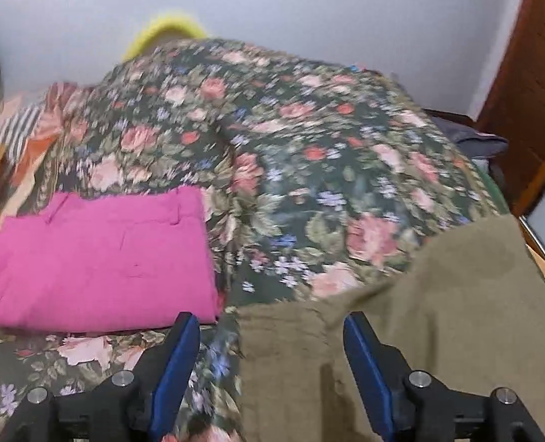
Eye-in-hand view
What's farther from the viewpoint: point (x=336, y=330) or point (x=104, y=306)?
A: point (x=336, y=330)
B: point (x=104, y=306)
B: point (x=104, y=306)

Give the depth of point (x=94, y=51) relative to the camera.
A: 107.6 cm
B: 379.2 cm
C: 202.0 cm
A: 107.6 cm

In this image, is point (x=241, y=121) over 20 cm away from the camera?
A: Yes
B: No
A: Yes

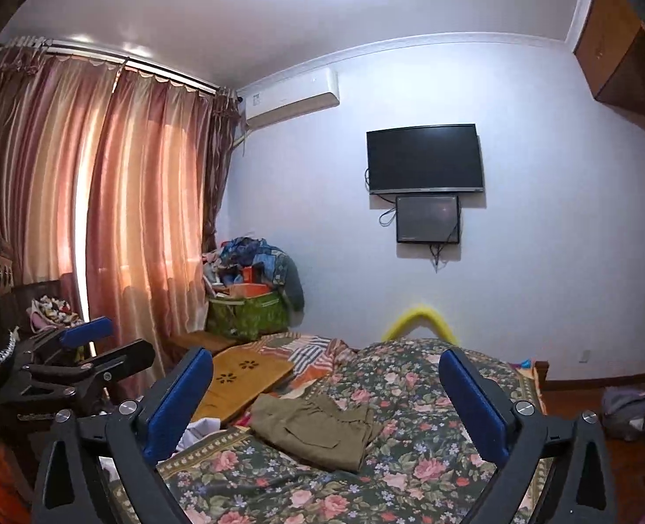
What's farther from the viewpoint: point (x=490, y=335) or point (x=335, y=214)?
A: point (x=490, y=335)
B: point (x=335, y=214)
B: point (x=335, y=214)

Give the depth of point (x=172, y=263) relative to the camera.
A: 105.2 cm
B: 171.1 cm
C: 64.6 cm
B: 171.1 cm

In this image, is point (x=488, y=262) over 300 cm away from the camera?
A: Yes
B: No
B: No

